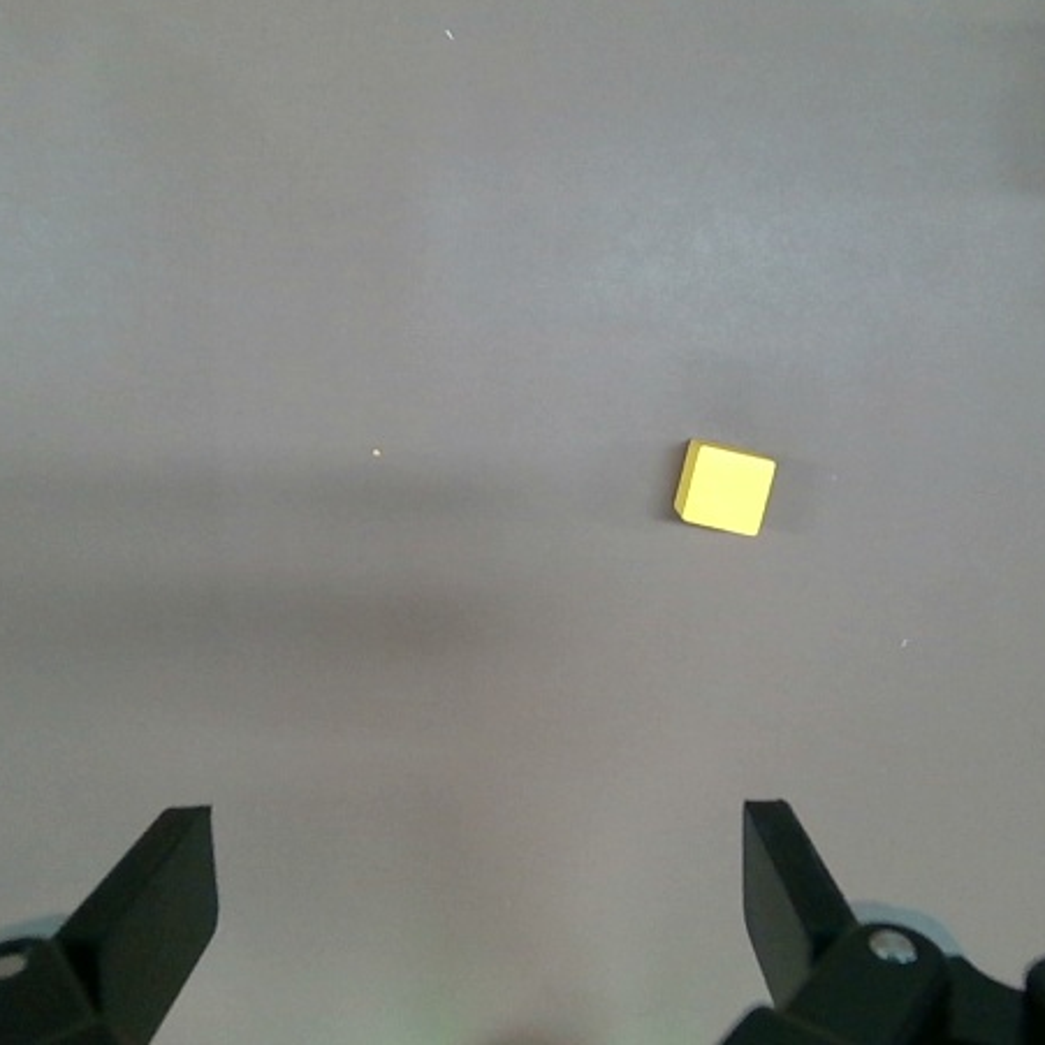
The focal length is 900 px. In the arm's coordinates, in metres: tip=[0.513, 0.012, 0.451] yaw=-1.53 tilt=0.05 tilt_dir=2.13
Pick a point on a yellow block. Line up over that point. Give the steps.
Yellow block: pixel (726, 483)
Where the gripper would land: (547, 484)
Gap right in the image ≈ 0.112 m
Gap up in the image ≈ 0.007 m
Image right, in the arm's axes = (cos(yaw), sin(yaw)) = (cos(-1.53), sin(-1.53)) = (0.041, -0.999)
Image up, in the arm's axes = (-sin(yaw), cos(yaw)) = (0.999, 0.041)
Move = gap right · image right + gap up · image up = 0.112 · (0.041, -0.999) + 0.007 · (0.999, 0.041) = (0.012, -0.112) m
Goal = tip + move = (0.513, 0.012) + (0.012, -0.112) = (0.525, -0.100) m
Length of the move = √(0.012² + (-0.112)²) = 0.113 m
Lined up to begin with (within 0.02 m)? 0.113 ≥ 0.02, so no
